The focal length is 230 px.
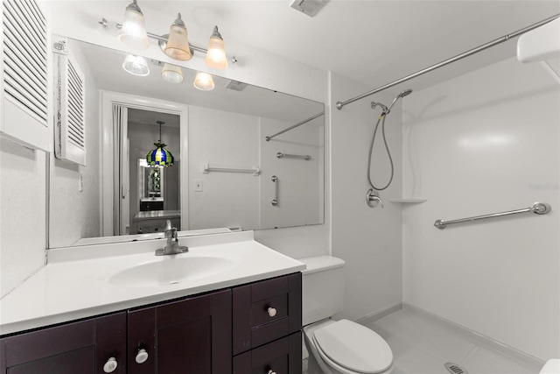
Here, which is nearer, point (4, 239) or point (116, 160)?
point (4, 239)

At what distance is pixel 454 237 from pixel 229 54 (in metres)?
2.28

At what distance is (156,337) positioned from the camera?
2.25 feet

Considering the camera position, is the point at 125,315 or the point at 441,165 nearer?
the point at 125,315

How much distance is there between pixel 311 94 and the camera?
5.85ft

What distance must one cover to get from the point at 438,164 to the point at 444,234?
2.07ft

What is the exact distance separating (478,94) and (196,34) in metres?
2.16

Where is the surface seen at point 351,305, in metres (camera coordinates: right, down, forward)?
(0.60, 1.00, 1.96)

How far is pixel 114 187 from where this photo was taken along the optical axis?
1.16m

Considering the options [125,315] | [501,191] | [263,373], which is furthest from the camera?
[501,191]

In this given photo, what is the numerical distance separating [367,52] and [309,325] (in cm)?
188

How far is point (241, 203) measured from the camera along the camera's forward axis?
1493mm

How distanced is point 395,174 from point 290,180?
1242 millimetres

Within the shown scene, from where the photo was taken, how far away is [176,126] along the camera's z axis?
129cm

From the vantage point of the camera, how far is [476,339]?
1847 millimetres

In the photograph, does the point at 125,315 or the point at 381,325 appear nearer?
the point at 125,315

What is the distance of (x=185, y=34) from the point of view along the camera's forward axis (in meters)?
1.11

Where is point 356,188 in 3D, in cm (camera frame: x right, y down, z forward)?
(66, 2, 201)

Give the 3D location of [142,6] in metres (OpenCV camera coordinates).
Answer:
(-0.71, -0.92, 1.19)

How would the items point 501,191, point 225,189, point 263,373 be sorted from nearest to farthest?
point 263,373
point 225,189
point 501,191

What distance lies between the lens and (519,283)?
1.67 meters

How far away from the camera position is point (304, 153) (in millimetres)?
1758

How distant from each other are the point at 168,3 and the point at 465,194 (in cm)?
246
